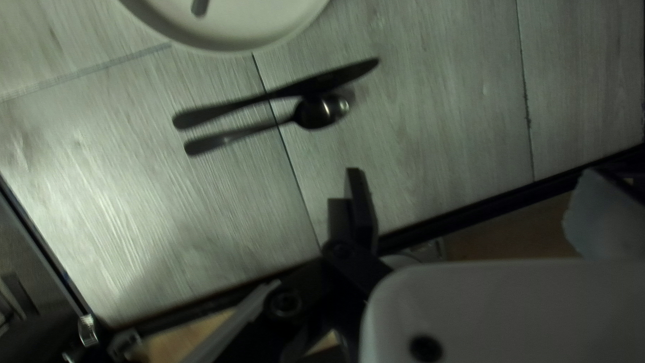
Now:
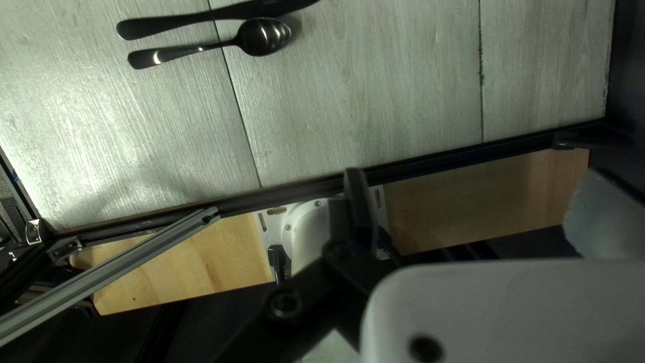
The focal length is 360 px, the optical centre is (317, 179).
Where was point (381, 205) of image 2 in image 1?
[441, 254]
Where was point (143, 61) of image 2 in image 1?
[198, 148]
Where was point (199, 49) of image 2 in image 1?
[254, 130]
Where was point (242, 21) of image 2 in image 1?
[297, 98]
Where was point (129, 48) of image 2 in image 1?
[185, 138]
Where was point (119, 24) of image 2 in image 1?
[174, 116]
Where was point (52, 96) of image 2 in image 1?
[105, 192]
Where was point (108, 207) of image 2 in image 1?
[164, 293]
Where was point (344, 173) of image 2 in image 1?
[402, 228]
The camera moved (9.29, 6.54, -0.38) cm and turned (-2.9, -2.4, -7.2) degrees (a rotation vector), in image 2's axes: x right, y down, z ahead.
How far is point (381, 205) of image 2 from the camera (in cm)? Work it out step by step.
Same point in image 1: (441, 254)
Lens distortion: small
Corrected for the turn = (441, 254) rotated by (2.9, 2.4, 7.2) degrees = (447, 252)
Parallax in x = 447 - 381 = 66 px
Pixels from centre = 447 - 317 = 130 px
Depth = (focal length * move right - pixels from centre * move ahead) / parallax = (360 * 9.29 - 130 * (-0.38)) / 66 = (3344.4 - (-49.4)) / 66 = 3393.8 / 66 = 51.4 cm
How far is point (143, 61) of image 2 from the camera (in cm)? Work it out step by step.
Same point in image 1: (198, 148)
Lens distortion: small
Corrected for the turn = (198, 148) rotated by (2.9, 2.4, 7.2) degrees = (220, 116)
Parallax in x = 220 - 143 = 77 px
Pixels from centre = 220 - 317 = -97 px
Depth = (focal length * move right - pixels from centre * move ahead) / parallax = (360 * 9.29 - (-97) * (-0.38)) / 77 = (3344.4 - 36.86) / 77 = 3307.54 / 77 = 43.0 cm
